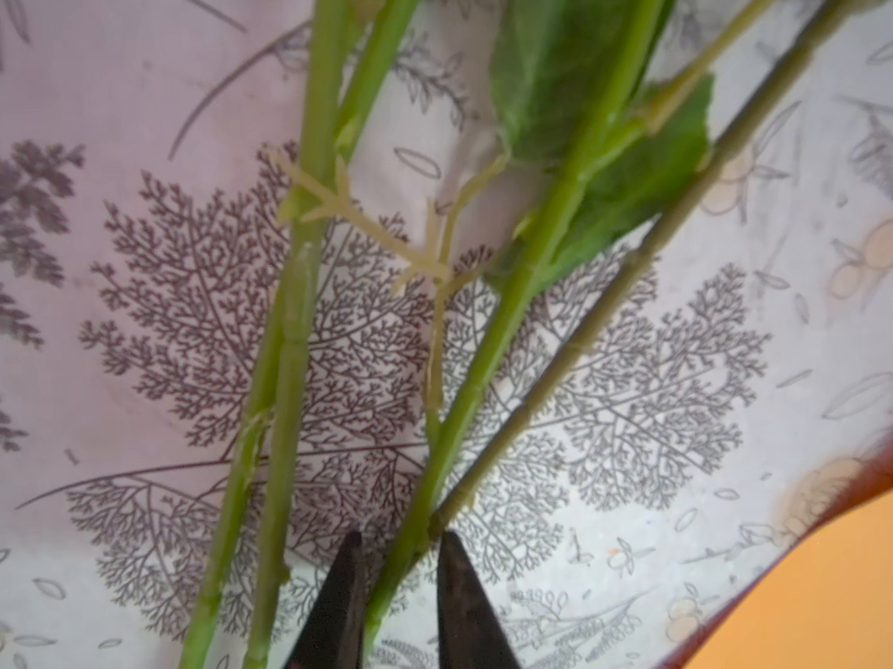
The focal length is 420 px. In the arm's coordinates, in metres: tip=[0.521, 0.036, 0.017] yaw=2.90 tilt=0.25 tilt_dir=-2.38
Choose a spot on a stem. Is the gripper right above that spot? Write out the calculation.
Stem: at (839, 5)
Where the gripper would land: (398, 547)
Error right in the picture ≈ 0.082 m
Error up in the picture ≈ 0.105 m
Picture right, in the arm's axes = (cos(yaw), sin(yaw)) = (cos(2.90), sin(2.90)) = (-0.971, 0.239)
Picture up, in the arm's axes = (-sin(yaw), cos(yaw)) = (-0.239, -0.971)
Move = error right × picture right + error up × picture up = 0.082 × (-0.971, 0.239) + 0.105 × (-0.239, -0.971) = (-0.105, -0.082) m
Goal = tip + move = (0.521, 0.036) + (-0.105, -0.082) = (0.416, -0.046) m
Distance to move = √((-0.105)² + (-0.082)²) = 0.133 m
Lined up (within 0.02 m)? 0.133 ≥ 0.02, so no
